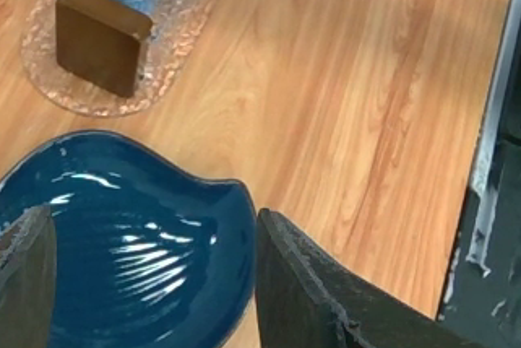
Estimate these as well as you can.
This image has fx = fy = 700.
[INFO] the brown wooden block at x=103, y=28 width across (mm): 61
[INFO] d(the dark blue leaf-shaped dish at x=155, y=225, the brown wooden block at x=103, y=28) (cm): 12.5
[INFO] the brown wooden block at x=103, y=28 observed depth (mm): 431
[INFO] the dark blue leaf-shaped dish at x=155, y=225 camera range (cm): 43.5
